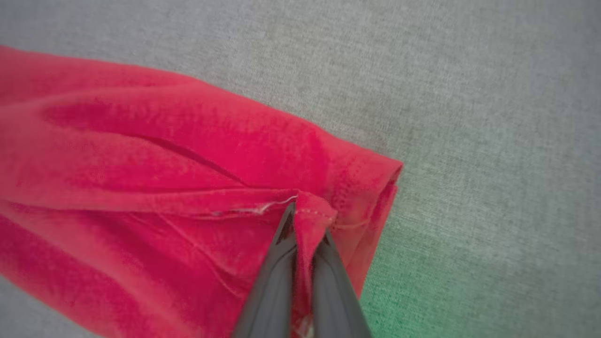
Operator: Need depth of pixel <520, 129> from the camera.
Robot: approximately 11.8cm
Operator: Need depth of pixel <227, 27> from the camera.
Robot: approximately 13.6cm
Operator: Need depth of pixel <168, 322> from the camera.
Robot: approximately 10.1cm
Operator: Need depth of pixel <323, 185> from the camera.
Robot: approximately 10.4cm
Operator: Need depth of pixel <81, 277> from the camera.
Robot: approximately 10.6cm
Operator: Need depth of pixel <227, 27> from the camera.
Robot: approximately 13.6cm
